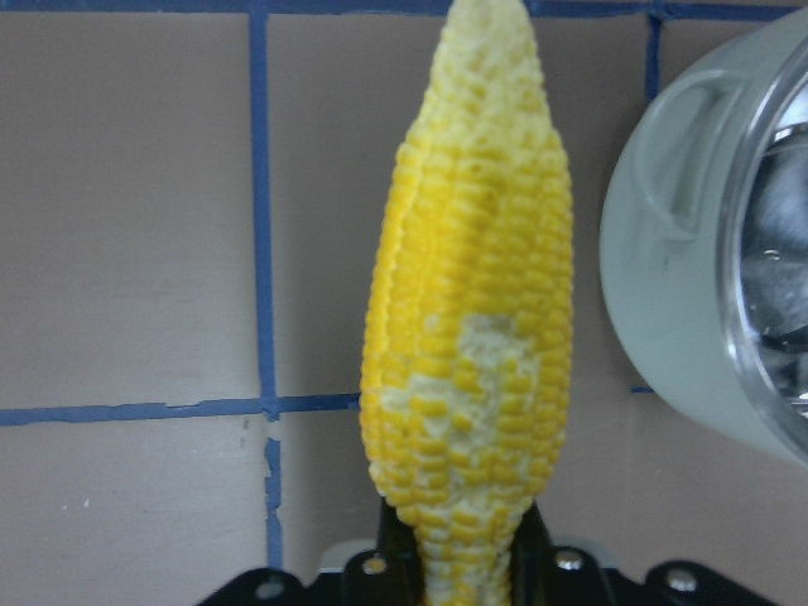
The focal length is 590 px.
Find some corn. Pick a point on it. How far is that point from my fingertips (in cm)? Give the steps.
Where the fingertips would meet: pixel (452, 515), depth ≈ 16.0 cm
Corn: pixel (470, 328), depth ≈ 11.7 cm
Forward = object depth − fingertip depth = 11.7 − 16.0 = -4.3 cm
Right of the fingertips ≈ 0.0 cm
Down from the fingertips ≈ -5.3 cm
Straight-line distance = √(forward² + right² + down²) = √((-4.3)² + 0.0² + (-5.3)²) = 6.8 cm
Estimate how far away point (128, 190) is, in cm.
35.1
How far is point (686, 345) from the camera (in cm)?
28.5
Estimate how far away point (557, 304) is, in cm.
12.3
